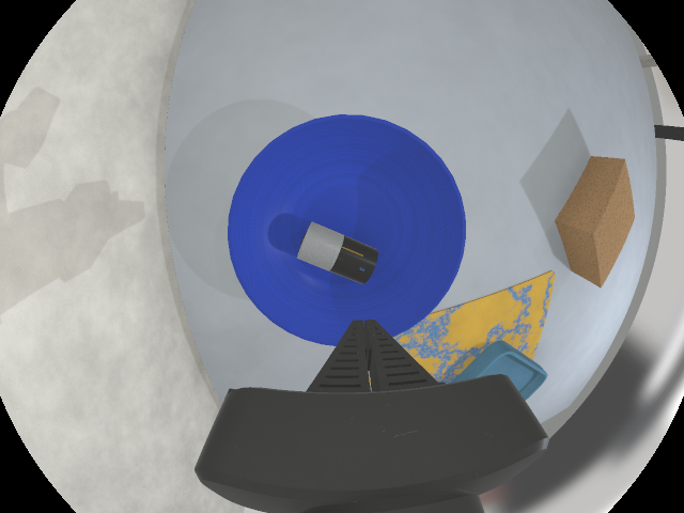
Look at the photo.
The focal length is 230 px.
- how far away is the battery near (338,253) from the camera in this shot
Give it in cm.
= 17.8
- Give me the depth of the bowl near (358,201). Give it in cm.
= 19.8
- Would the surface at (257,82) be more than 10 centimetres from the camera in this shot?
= Yes
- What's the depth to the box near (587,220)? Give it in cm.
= 15.9
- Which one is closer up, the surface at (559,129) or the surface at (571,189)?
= surface at (559,129)
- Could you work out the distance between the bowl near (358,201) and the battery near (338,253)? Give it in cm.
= 5.4
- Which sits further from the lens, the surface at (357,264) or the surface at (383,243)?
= surface at (383,243)
